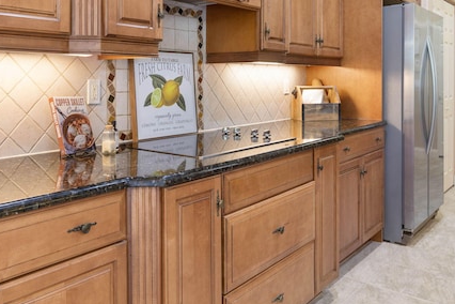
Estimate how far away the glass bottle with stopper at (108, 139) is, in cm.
183.5
